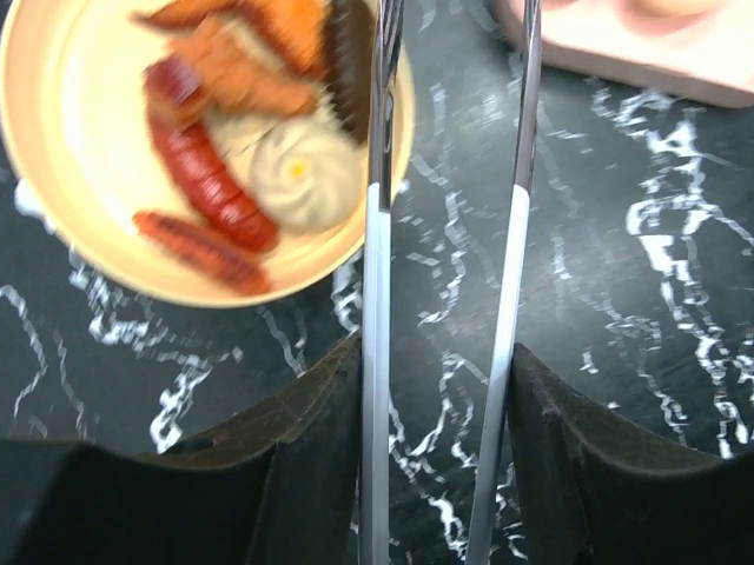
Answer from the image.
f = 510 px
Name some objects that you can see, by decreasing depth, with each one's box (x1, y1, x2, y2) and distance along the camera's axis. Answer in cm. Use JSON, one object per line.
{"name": "red sausage", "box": [148, 115, 278, 253], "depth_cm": 25.6}
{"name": "beige dumpling", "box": [250, 118, 363, 232], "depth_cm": 25.2}
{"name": "dark brown food", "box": [133, 211, 271, 294], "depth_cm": 24.8}
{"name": "dark brown food", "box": [168, 18, 317, 118], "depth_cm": 24.5}
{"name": "dark brown food", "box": [324, 0, 375, 145], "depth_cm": 24.3}
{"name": "dark brown food", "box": [144, 55, 210, 129], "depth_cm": 22.2}

